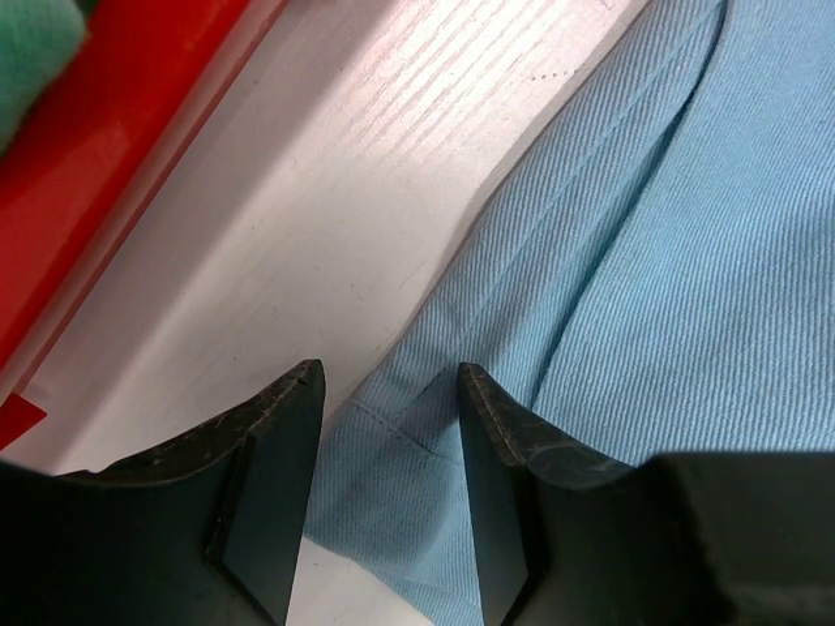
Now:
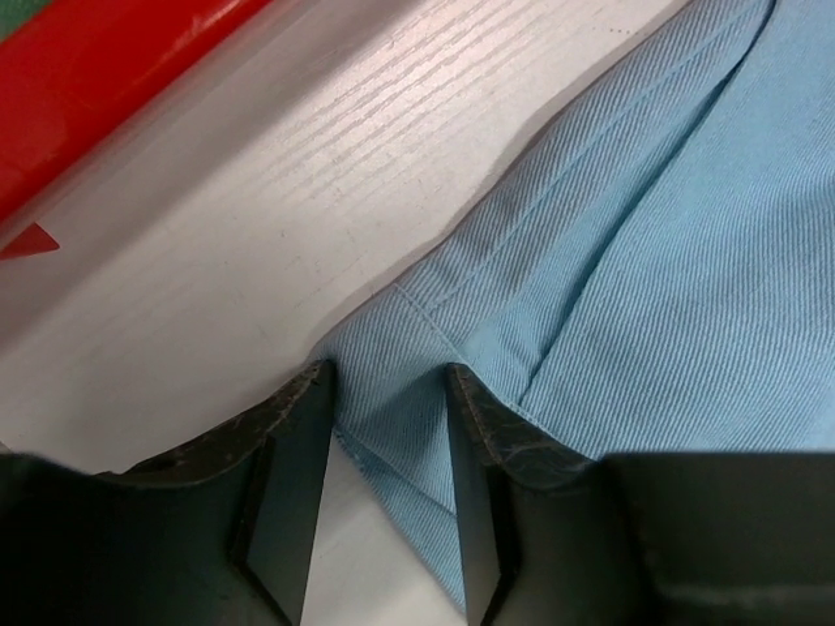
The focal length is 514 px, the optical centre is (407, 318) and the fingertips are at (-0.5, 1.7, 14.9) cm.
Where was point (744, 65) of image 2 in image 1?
[695, 100]
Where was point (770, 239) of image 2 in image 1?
[770, 280]
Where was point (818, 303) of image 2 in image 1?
[824, 361]
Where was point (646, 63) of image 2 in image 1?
[599, 100]
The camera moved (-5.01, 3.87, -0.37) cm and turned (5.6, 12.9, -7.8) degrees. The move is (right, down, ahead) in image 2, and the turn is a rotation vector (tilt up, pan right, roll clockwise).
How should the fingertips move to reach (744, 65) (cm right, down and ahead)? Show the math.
In image 1: (695, 100)
Lens distortion: small
With the camera's turn undone = (695, 100) rotated by (-5.6, -12.9, 7.8) degrees = (572, 203)
Disparity in x = 572 - 744 = -172 px
Pixels from centre = 572 - 407 = 165 px
Depth = (focal length * move right - pixels from centre * move ahead) / disparity = (514 * (-5.01) - 165 * (-0.37)) / (-172) = (-2575.14 - (-61.05)) / (-172) = -2514.09 / (-172) = 14.6 cm
Right of the camera: about 9.7 cm
Down from the camera: about -7.3 cm
From the fingertips = (right, down, depth) - fingertips = (9.7, -7.3, 14.6) - (-0.5, 1.7, 14.9) = (10.2, -9.0, -0.3) cm
Between the fingers? no
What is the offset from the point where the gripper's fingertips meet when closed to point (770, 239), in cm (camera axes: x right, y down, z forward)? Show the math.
In image 1: (770, 280)
Lens distortion: small
With the camera's turn undone = (770, 280) rotated by (-5.6, -12.9, 7.8) degrees = (617, 368)
Disparity in x = 617 - 770 = -153 px
Pixels from centre = 617 - 407 = 210 px
Depth = (focal length * move right - pixels from centre * move ahead) / disparity = (514 * (-5.01) - 210 * (-0.37)) / (-153) = (-2575.14 - (-77.7)) / (-153) = -2497.44 / (-153) = 16.3 cm
Right of the camera: about 11.7 cm
Down from the camera: about -2.5 cm
From the fingertips = (right, down, depth) - fingertips = (11.7, -2.5, 16.3) - (-0.5, 1.7, 14.9) = (12.2, -4.2, 1.4) cm
Between the fingers? no
